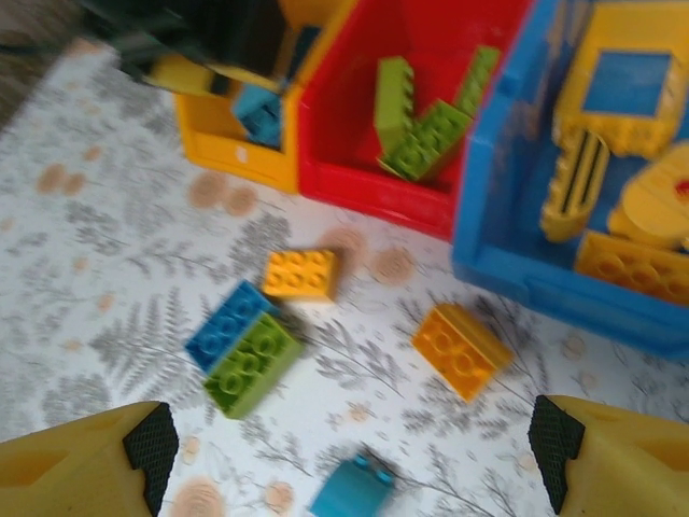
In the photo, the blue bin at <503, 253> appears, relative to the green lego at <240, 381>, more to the right.
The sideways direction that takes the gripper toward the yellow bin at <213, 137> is left.
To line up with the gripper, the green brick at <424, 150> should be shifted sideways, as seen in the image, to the left.
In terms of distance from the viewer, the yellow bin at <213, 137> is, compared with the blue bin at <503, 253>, farther.
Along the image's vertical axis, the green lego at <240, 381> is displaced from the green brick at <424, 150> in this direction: down.
